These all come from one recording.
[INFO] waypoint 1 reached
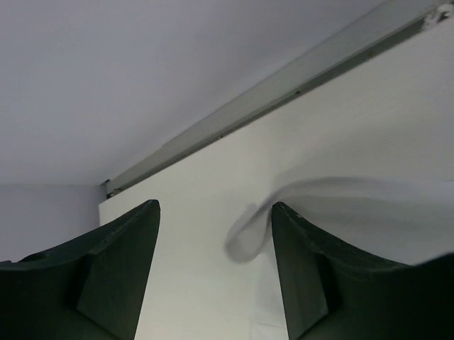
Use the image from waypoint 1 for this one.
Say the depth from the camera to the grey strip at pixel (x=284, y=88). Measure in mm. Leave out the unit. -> 196
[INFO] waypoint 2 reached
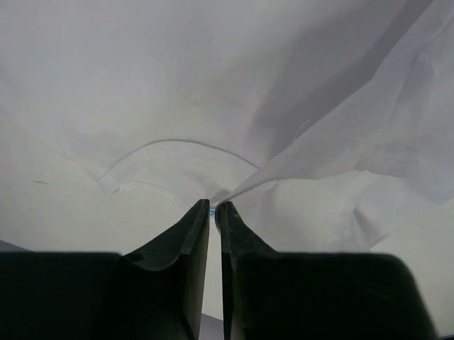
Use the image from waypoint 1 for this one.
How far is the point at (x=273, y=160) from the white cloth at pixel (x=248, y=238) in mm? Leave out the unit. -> 62
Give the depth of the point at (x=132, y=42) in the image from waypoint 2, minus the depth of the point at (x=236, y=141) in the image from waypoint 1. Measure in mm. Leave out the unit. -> -68
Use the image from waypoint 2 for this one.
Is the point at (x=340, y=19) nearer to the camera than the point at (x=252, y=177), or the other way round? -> point at (x=340, y=19)
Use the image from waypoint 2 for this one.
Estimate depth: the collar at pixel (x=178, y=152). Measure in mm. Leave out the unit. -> 210
